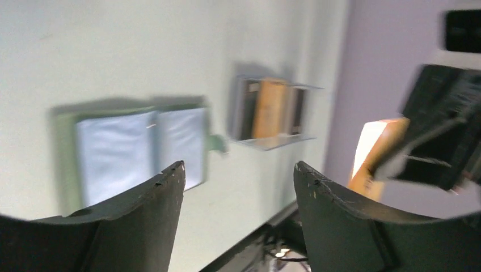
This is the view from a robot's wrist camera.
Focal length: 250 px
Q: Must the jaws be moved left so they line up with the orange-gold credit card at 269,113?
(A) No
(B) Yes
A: A
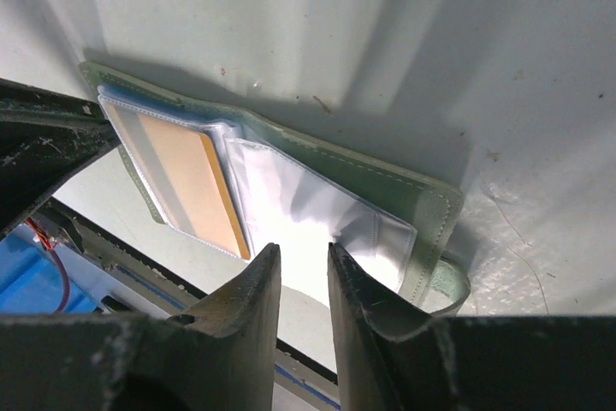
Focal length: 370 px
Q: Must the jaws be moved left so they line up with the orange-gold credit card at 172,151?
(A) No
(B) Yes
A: B
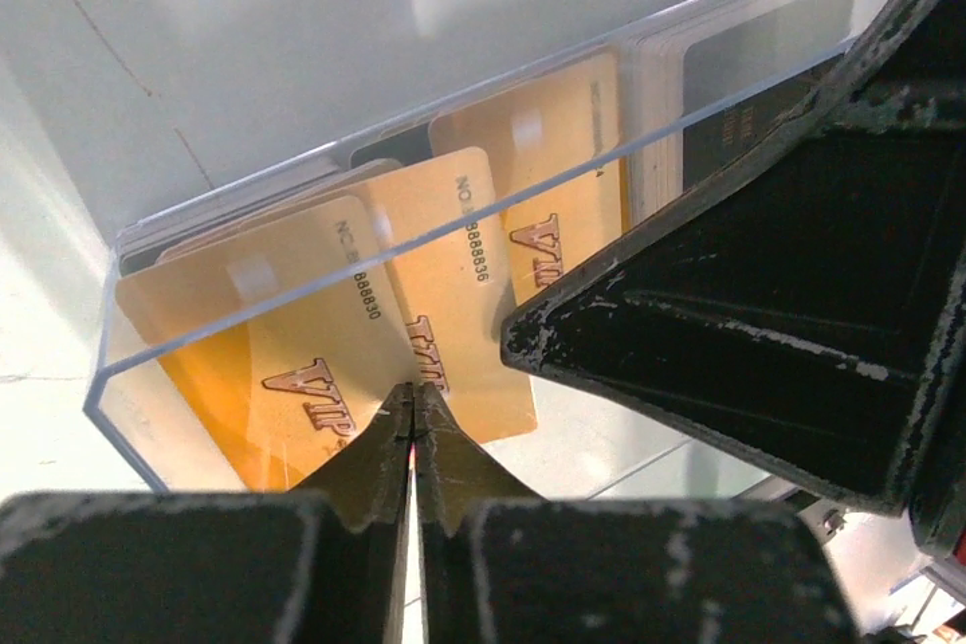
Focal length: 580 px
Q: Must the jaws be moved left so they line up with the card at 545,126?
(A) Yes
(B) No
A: B
